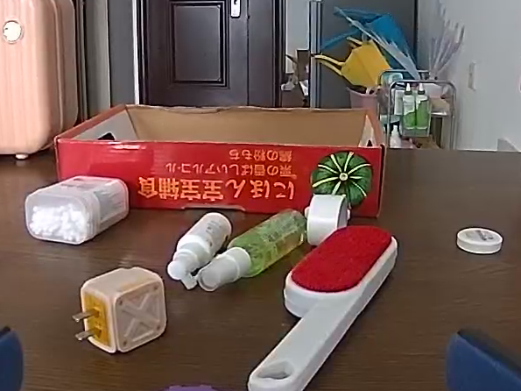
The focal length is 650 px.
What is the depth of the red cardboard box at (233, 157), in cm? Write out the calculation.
True size ≈ 32.3 cm
Endpoints: (55, 153), (384, 162)
Apparent size = √((384 − 55)² + (162 − 153)²) = 329 px
Distance from the camera = focal length × true size / apparent size = 650 × 32.3 / 329 = 63.8 cm
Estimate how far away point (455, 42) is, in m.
2.315
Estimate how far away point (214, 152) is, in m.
0.618
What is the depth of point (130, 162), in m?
0.634
